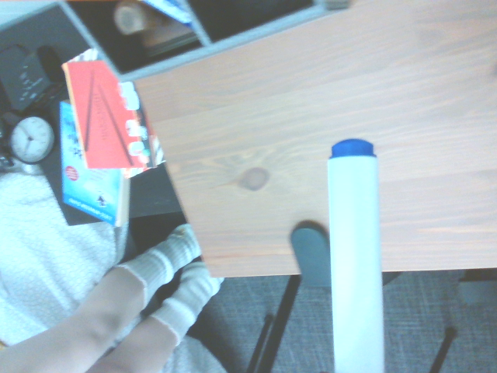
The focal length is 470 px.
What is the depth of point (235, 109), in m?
0.412
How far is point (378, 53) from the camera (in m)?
0.353
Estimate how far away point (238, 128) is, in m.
0.418
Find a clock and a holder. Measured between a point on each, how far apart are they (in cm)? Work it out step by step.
Clock: pixel (27, 139), depth ≈ 82.7 cm
Holder: pixel (234, 43), depth ≈ 34.9 cm
Difference in the image plane ≈ 37.6 cm
Depth difference = 82.7 - 34.9 = 47.8 cm
Distance = sqrt(difference in the image plane^2 + depth difference^2) = sqrt(37.6^2 + 47.8^2) = 60.8 cm
